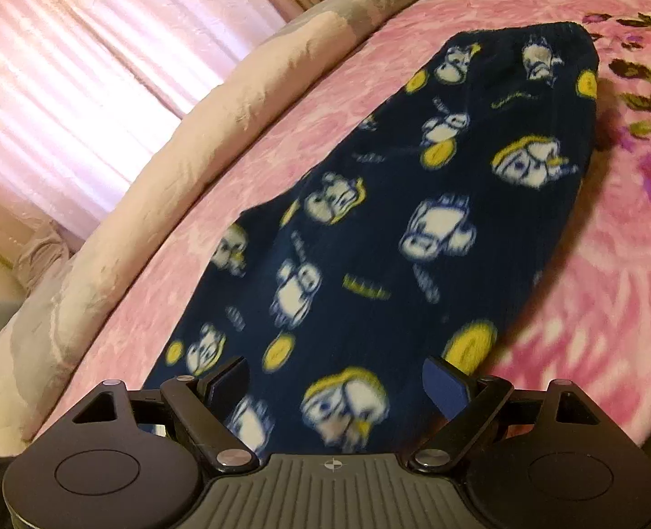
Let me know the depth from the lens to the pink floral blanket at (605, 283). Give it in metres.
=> Somewhere near 0.140 metres.
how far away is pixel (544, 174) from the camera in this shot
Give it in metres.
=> Approximately 0.176 metres.
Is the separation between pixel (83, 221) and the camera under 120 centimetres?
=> no
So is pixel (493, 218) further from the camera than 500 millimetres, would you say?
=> no
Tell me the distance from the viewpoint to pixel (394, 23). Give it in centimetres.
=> The camera is 65.3 centimetres from pixel (394, 23).
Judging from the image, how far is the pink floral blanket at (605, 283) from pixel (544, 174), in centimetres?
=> Close to 7.9 centimetres.
